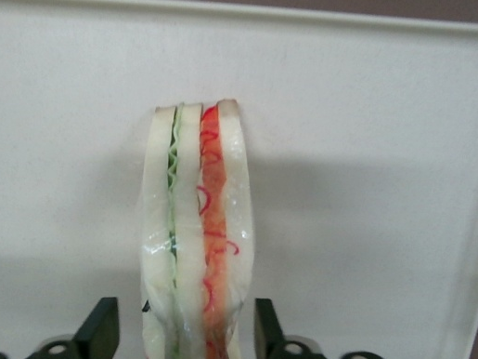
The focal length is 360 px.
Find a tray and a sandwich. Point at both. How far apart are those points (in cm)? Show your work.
Tray: at (27, 109), depth ≈ 19.8 cm
Sandwich: at (198, 248), depth ≈ 14.5 cm
Offset in the image plane ≈ 11.9 cm
Depth offset = 19.8 - 14.5 = 5.3 cm
Straight-line distance = sqrt(offset in the image plane^2 + depth offset^2) = sqrt(11.9^2 + 5.3^2) = 13.0 cm
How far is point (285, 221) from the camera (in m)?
0.224
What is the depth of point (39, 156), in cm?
20.5
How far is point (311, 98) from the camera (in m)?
0.205
